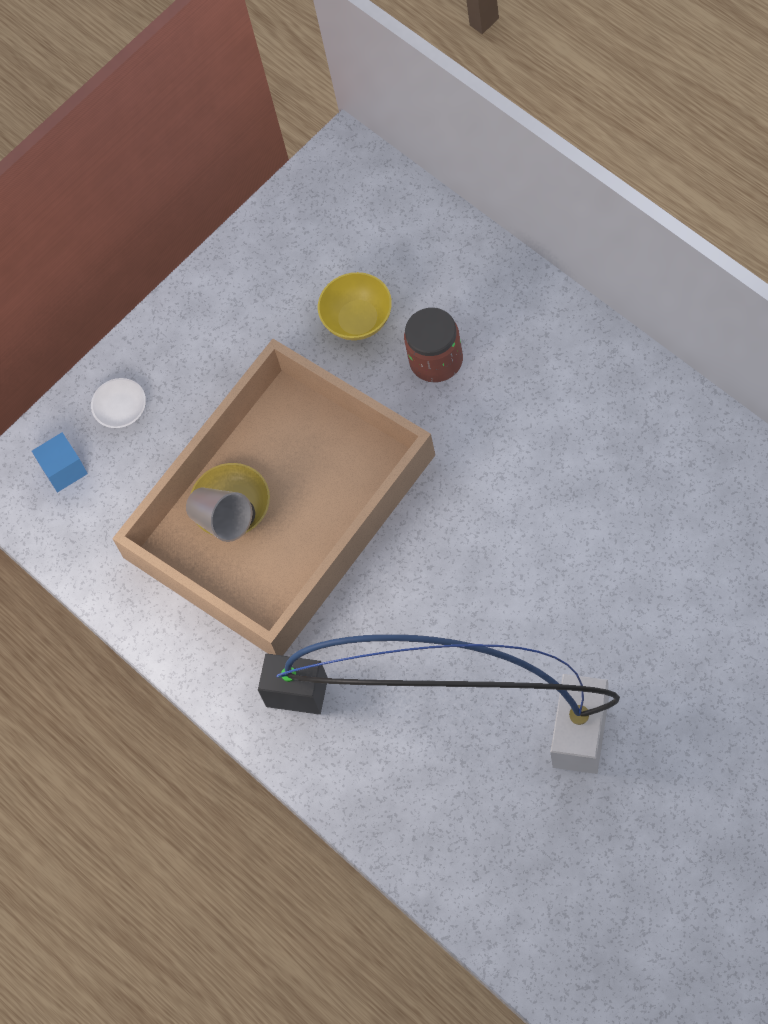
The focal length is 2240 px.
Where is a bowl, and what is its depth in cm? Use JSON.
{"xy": [354, 306], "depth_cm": 353.7}
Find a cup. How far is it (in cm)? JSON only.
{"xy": [220, 512], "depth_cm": 337.2}
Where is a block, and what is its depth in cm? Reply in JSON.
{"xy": [59, 462], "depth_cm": 342.6}
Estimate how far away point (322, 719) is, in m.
3.269
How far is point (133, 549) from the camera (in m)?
3.331
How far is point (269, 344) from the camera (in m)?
3.446
